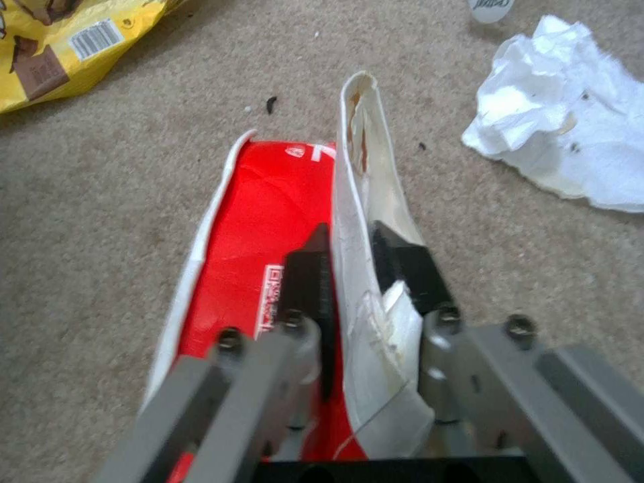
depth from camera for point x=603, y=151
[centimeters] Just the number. 17.3
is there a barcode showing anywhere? yes, at the top left
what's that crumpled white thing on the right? it looks like a used tissue or paper towel.
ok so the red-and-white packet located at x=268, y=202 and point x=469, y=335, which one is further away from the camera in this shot red-and-white packet located at x=268, y=202
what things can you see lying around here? a red and white carton, a yellow packet, a crumpled white tissue, and something with a round white end
